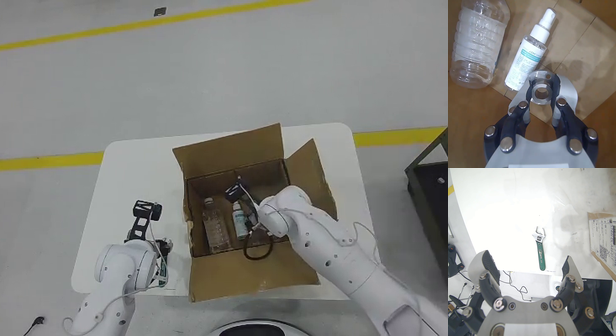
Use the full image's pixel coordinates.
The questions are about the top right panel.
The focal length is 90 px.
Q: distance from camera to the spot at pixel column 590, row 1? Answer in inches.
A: 3.6
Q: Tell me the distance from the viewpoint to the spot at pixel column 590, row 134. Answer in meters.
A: 0.061
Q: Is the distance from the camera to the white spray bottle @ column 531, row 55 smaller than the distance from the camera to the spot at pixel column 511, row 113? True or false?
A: false
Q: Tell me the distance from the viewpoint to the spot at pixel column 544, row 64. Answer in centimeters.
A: 16.2
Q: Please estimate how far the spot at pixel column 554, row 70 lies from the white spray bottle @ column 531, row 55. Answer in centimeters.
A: 5.4
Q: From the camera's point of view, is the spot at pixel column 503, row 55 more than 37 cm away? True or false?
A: false
